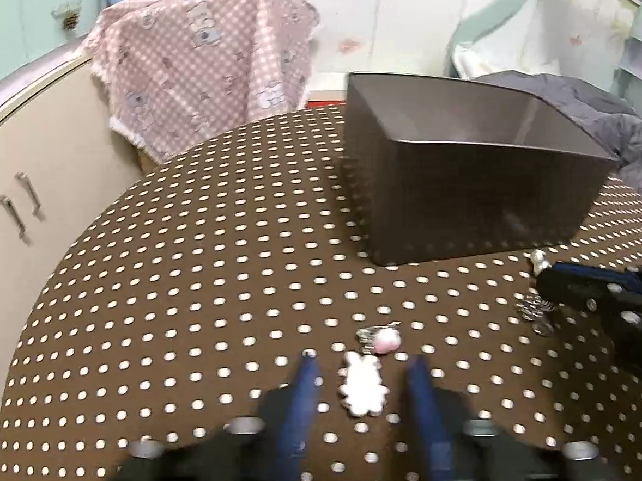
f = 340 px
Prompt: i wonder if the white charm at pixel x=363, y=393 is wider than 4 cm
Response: No.

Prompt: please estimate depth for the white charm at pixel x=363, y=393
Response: 11.8 cm.

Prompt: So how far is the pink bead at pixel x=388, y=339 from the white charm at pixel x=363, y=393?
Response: 2.5 cm.

